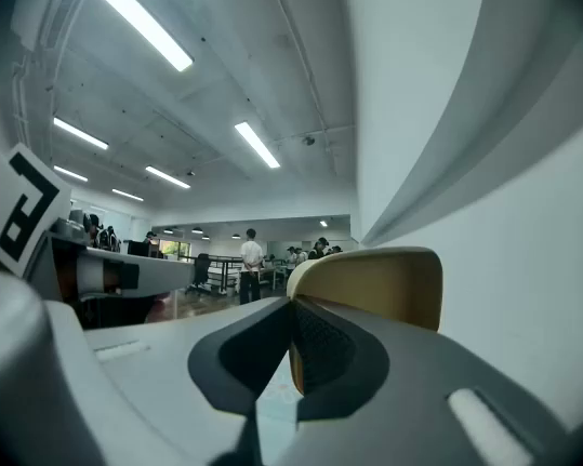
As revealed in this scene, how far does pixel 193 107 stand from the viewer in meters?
1.958

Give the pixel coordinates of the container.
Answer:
(382, 283)

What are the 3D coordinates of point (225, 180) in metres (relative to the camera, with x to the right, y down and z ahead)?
(-2.034, -1.602, 4.658)

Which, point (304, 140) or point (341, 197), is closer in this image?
point (304, 140)

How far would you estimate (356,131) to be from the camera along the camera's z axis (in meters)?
1.893

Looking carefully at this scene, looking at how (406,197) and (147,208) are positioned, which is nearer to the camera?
(406,197)

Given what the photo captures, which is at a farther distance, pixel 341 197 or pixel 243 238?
pixel 243 238

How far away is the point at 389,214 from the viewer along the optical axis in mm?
1053

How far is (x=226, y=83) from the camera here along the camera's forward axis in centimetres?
160.5

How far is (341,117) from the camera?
1922 mm

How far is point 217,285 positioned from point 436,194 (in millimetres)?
5048

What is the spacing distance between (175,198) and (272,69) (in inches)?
227.21

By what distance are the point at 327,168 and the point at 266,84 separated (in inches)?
87.47

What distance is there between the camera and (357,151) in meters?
2.147

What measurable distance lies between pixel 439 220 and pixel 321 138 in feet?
8.154

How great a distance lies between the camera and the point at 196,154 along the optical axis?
11.029 ft

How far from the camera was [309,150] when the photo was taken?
2851mm

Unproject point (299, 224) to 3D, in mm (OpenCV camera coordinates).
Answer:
(271, -310, 5845)
